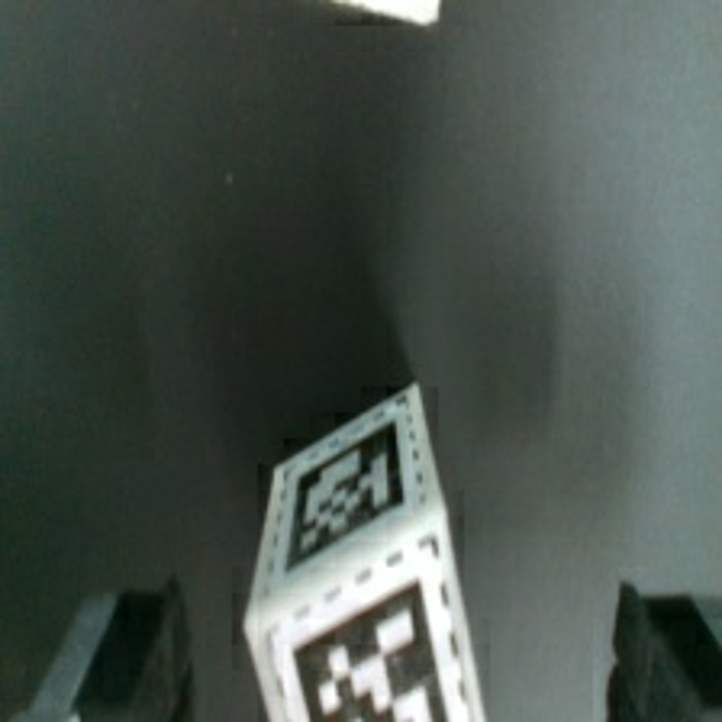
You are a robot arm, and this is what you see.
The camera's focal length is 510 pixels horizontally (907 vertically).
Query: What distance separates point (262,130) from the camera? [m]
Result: ~0.092 m.
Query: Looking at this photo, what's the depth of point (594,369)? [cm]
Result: ~10.0 cm.
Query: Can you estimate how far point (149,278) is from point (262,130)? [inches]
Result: ~1.0 in.
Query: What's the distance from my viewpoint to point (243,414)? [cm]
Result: ~10.0 cm.
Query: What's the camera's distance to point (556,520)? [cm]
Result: ~10.5 cm.
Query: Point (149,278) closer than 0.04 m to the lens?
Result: No.
